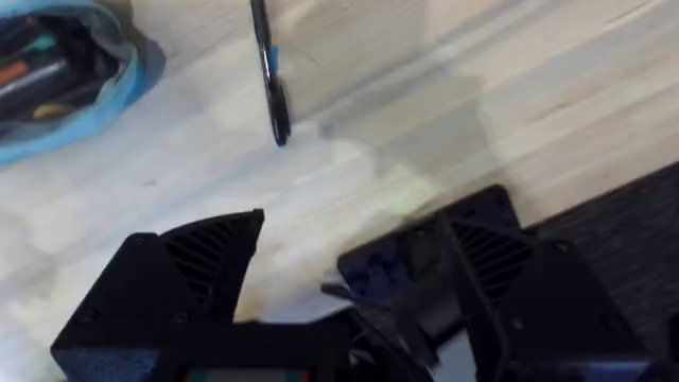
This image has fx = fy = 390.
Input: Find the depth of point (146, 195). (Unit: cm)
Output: The z-distance from the camera to point (146, 195) is 39.5 cm.
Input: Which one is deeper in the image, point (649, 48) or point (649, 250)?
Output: Of point (649, 250) and point (649, 48), the one with the larger depth is point (649, 250).
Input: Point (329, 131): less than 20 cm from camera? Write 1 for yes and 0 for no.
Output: 0
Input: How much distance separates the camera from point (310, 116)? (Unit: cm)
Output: Point (310, 116) appears at a camera distance of 37.3 cm.
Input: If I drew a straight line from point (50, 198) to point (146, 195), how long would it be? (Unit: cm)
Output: A string stretched from point (50, 198) to point (146, 195) would measure 9.4 cm.
